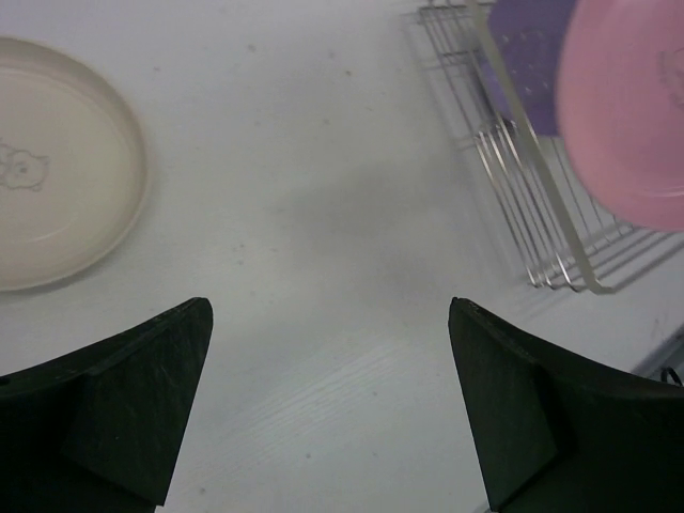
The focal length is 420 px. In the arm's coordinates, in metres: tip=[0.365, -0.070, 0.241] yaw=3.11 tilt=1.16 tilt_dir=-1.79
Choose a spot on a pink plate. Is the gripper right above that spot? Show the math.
Pink plate: pixel (621, 74)
Spot straight below the gripper: (231, 340)
Error right in the picture ~ 0.175 m
Error up in the picture ~ 0.141 m
Picture right, in the arm's axes = (cos(yaw), sin(yaw)) = (cos(3.11), sin(3.11)) = (-1.000, 0.032)
Picture up, in the arm's axes = (-sin(yaw), cos(yaw)) = (-0.032, -1.000)
Move = error right * picture right + error up * picture up = 0.175 * (-1.000, 0.032) + 0.141 * (-0.032, -1.000) = (-0.180, -0.135) m
Target = tip + move = (0.365, -0.070) + (-0.180, -0.135) = (0.185, -0.205) m
Length of the move = sqrt((-0.180)**2 + (-0.135)**2) = 0.225 m
Lined up (within 0.02 m)? 0.225 >= 0.02, so no
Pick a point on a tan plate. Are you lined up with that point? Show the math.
Tan plate: pixel (75, 176)
Spot straight below the gripper: (231, 340)
Error right in the picture ~ -0.133 m
Error up in the picture ~ 0.129 m
Picture right, in the arm's axes = (cos(yaw), sin(yaw)) = (cos(3.11), sin(3.11)) = (-1.000, 0.032)
Picture up, in the arm's axes = (-sin(yaw), cos(yaw)) = (-0.032, -1.000)
Move = error right * picture right + error up * picture up = -0.133 * (-1.000, 0.032) + 0.129 * (-0.032, -1.000) = (0.129, -0.133) m
Target = tip + move = (0.365, -0.070) + (0.129, -0.133) = (0.494, -0.203) m
Length of the move = sqrt(0.129**2 + (-0.133)**2) = 0.185 m
Lined up (within 0.02 m)? 0.185 >= 0.02, so no
